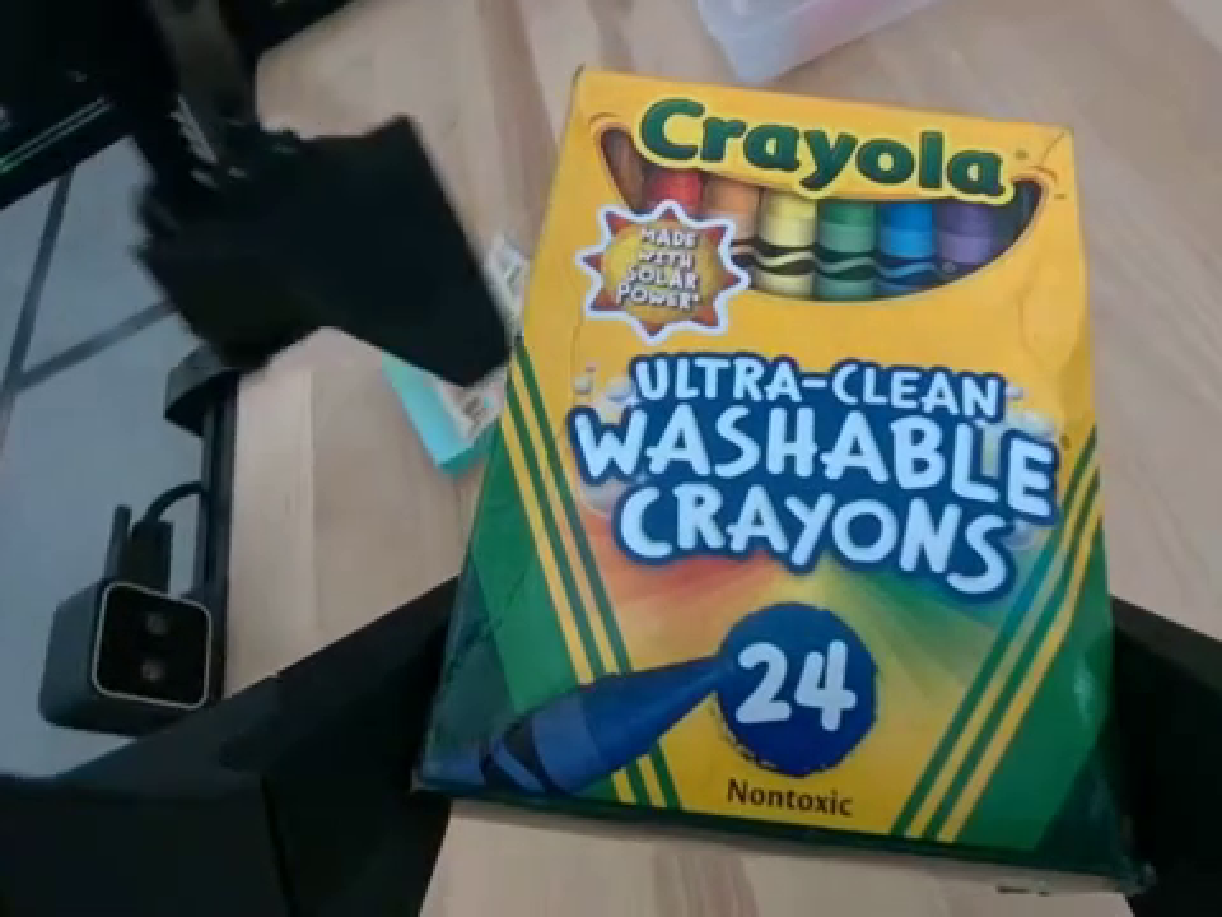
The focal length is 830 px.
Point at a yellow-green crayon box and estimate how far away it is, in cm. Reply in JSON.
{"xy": [777, 648], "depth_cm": 8.3}
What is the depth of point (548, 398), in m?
0.096
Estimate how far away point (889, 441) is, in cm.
9.3
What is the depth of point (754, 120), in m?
0.115
